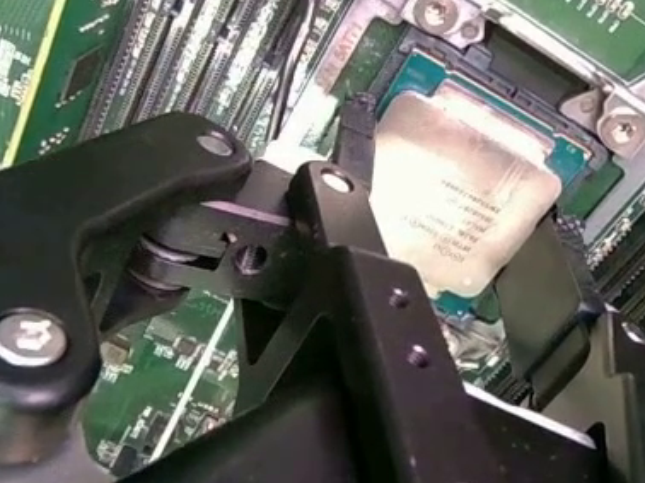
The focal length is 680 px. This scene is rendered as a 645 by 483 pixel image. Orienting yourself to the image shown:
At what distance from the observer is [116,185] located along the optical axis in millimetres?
89

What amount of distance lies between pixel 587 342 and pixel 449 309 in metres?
0.057

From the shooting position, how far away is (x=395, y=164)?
14.3 centimetres

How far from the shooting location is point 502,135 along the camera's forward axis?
138 millimetres

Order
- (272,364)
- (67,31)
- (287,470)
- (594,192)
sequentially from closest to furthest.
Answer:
(287,470) → (272,364) → (67,31) → (594,192)

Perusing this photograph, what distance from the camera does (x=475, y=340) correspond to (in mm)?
173

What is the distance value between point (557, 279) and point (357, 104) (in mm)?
52

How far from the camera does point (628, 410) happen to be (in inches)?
3.48

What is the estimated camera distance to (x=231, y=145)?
108mm

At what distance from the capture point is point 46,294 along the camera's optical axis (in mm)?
70

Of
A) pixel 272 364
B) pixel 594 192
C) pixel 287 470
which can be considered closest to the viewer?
pixel 287 470

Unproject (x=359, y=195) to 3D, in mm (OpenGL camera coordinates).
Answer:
(6, 7, -107)

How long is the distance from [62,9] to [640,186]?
0.396 feet

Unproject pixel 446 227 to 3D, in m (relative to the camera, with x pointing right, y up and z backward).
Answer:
(0.028, 0.003, -0.149)

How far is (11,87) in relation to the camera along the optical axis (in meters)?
0.159

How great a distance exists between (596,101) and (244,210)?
8.0 cm

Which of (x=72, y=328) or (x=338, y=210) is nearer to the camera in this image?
(x=72, y=328)

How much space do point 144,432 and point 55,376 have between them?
0.527 ft

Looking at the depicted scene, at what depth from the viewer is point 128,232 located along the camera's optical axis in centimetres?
9.0

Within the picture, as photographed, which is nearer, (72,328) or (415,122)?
(72,328)

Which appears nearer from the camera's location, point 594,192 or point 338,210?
point 338,210

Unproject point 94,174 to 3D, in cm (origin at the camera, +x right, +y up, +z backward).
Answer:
(-2.9, 0.8, -8.9)
